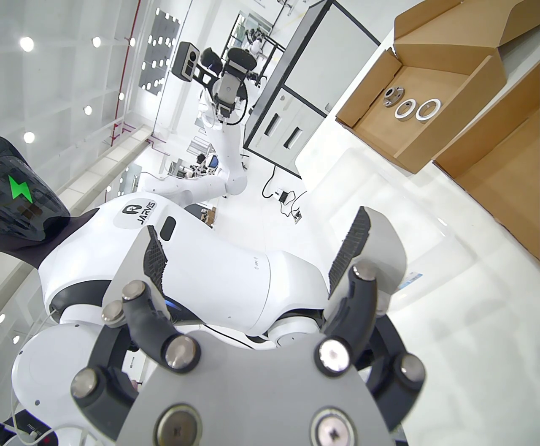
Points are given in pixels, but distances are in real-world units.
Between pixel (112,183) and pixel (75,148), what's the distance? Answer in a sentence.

It comes to 1.075 m.

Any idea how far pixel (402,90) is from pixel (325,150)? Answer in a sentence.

I get 0.280 m.

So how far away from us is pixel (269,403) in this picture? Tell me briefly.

0.049 m, roughly.

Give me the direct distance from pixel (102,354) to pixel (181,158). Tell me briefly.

Estimated: 6.828 m.

